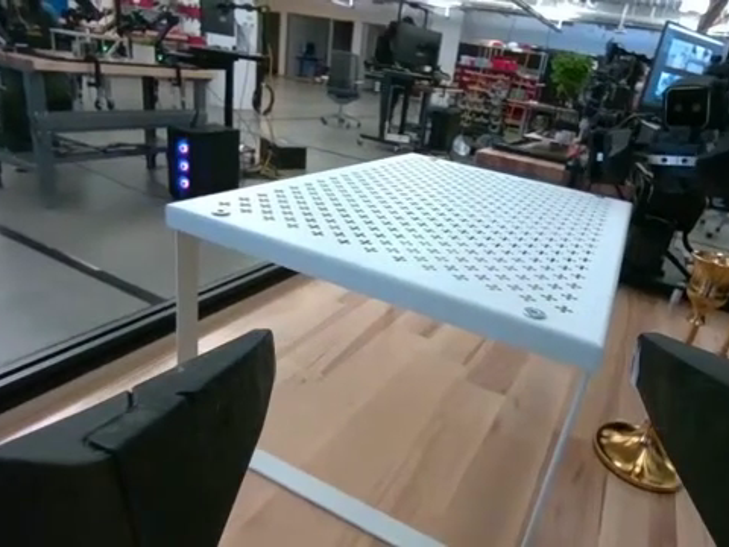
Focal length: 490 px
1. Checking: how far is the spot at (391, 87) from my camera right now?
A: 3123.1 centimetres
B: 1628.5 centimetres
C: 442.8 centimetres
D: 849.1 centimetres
C
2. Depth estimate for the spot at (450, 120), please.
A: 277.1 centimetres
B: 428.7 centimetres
B
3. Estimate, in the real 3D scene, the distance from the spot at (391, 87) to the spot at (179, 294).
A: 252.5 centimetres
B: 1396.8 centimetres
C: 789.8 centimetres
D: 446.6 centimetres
D
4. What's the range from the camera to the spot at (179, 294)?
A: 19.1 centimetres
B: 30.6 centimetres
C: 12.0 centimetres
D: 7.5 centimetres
B
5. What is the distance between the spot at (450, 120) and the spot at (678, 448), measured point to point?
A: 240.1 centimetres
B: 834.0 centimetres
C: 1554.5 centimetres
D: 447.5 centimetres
D
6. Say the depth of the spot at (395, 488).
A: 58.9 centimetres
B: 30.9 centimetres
B
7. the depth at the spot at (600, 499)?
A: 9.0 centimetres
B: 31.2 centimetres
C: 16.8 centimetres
B
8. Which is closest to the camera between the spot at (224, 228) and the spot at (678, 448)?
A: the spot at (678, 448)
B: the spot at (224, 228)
A
